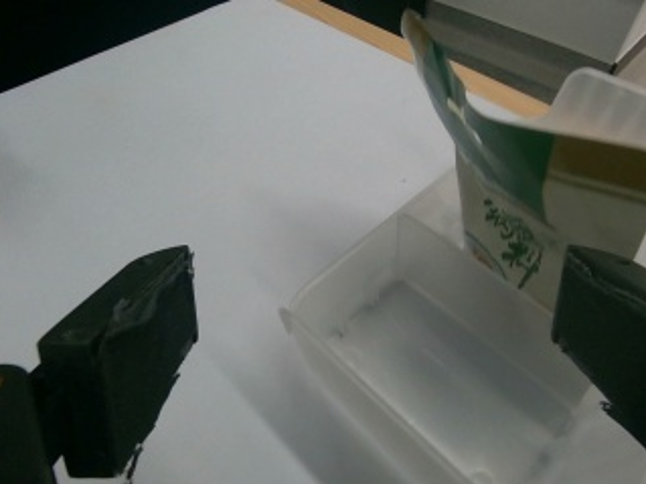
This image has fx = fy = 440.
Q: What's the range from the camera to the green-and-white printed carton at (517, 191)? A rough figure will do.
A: Around 14 cm
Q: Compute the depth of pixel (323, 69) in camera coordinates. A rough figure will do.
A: Around 43 cm
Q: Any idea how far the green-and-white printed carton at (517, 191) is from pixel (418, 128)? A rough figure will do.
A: Around 24 cm
